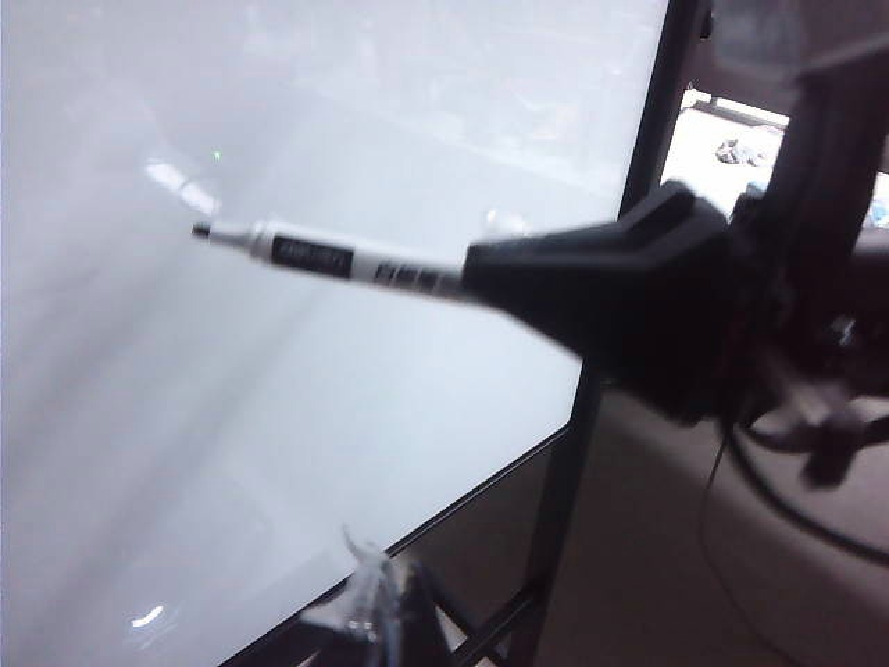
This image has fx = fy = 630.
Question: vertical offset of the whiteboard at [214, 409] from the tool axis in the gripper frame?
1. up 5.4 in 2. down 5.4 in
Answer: 2

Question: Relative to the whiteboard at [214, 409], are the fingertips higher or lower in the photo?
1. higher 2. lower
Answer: 2

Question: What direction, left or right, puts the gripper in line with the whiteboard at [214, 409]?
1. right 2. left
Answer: 2

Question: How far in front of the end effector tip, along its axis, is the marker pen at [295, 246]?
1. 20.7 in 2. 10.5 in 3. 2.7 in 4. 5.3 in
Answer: 4

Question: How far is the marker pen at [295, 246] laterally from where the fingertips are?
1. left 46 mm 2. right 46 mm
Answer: 1

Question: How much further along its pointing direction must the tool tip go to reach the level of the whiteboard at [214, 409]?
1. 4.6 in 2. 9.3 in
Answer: 2

